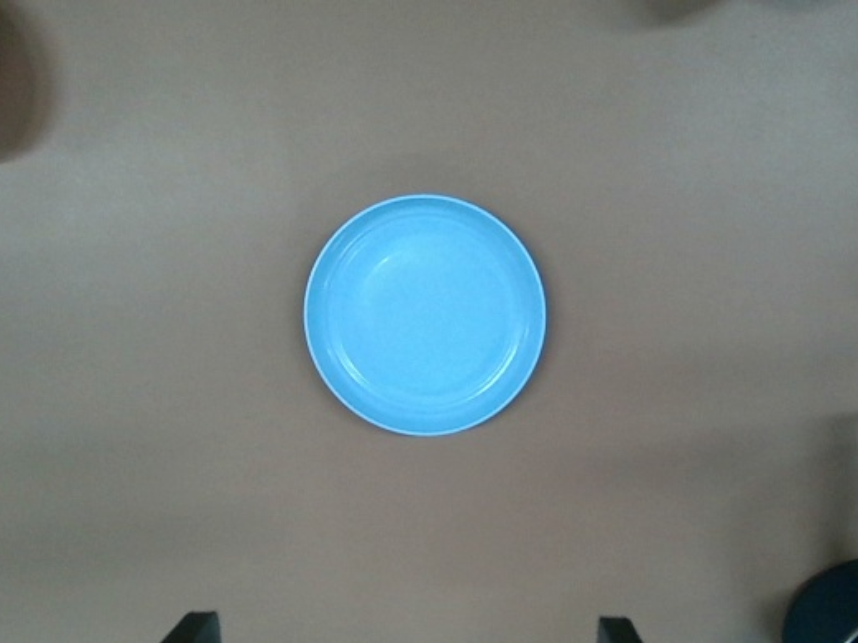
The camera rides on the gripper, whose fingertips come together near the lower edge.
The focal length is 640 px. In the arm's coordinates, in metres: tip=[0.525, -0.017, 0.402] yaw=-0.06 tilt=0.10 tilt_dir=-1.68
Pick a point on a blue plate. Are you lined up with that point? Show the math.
Blue plate: pixel (425, 316)
Going straight down, the gripper lands at: (442, 369)
Gap right in the image ≈ -0.014 m
Gap up in the image ≈ 0.045 m
Image right, in the arm's axes = (cos(yaw), sin(yaw)) = (cos(-0.06), sin(-0.06)) = (0.998, -0.060)
Image up, in the arm's axes = (-sin(yaw), cos(yaw)) = (0.060, 0.998)
Move = gap right × image right + gap up × image up = -0.014 × (0.998, -0.060) + 0.045 × (0.060, 0.998) = (-0.011, 0.046) m
Goal = tip + move = (0.525, -0.017) + (-0.011, 0.046) = (0.514, 0.029) m
Length of the move = √((-0.011)² + 0.046²) = 0.047 m
Lined up (within 0.02 m)? 0.047 ≥ 0.02, so no
